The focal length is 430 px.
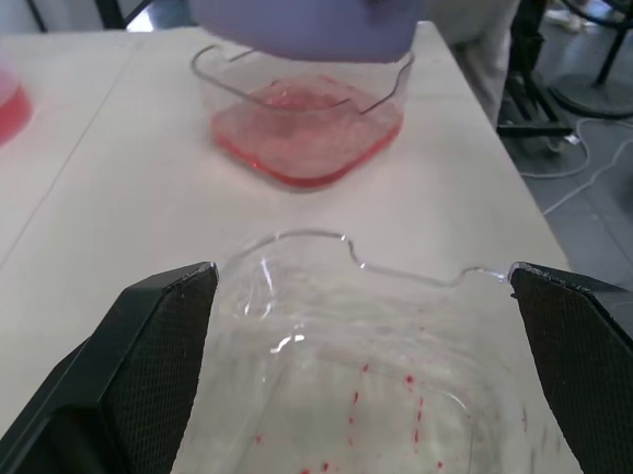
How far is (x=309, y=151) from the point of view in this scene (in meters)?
0.322

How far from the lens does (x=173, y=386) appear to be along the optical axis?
0.241 ft

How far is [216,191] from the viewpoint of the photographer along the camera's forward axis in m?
0.345

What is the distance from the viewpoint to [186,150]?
1.264 ft

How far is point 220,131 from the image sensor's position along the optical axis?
37.2 cm

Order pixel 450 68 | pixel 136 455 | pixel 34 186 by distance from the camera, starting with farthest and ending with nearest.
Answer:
pixel 450 68 → pixel 34 186 → pixel 136 455

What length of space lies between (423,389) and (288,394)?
0.070 m

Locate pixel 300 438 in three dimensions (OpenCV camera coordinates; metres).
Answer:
(-0.008, 0.098, 0.207)

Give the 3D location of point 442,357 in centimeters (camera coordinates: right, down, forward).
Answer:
(7.0, 6.6, 23.4)

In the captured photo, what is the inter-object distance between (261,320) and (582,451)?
199mm

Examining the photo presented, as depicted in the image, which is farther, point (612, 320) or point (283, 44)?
point (283, 44)

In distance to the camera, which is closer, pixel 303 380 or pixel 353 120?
pixel 303 380

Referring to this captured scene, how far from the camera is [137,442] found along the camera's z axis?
62 mm

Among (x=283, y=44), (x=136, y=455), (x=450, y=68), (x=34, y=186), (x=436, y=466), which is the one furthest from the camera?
(x=450, y=68)

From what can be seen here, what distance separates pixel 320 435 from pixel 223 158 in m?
0.248

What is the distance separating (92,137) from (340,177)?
24.3 cm

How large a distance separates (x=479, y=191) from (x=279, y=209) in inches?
6.23

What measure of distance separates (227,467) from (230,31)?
0.260m

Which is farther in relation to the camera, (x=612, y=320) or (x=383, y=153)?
(x=383, y=153)

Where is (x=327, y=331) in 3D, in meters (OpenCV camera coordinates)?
(0.007, 0.055, 0.248)

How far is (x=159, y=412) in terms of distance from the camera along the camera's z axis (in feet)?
0.224

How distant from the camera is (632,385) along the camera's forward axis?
0.196 feet

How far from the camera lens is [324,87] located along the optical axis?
1.460 feet
